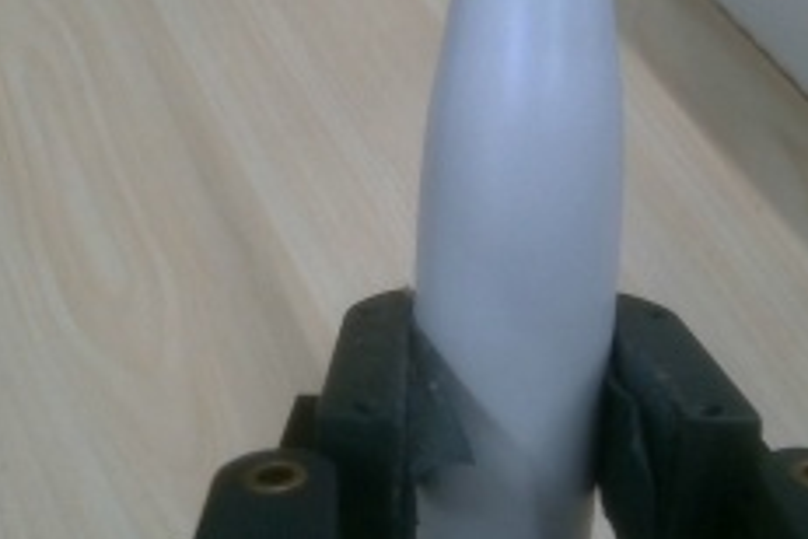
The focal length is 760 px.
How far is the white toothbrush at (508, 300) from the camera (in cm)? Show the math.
Actual size ≈ 2.3 cm
Edges: (418, 296), (613, 305)
Size in the image = √((613 - 418)² + (305 - 296)²) = 195 px
Distance = focal length · actual size / size in the image = 760 · 2.3 / 195 = 9.0 cm
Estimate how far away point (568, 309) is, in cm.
8.5
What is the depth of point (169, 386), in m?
0.20
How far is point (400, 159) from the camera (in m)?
0.23
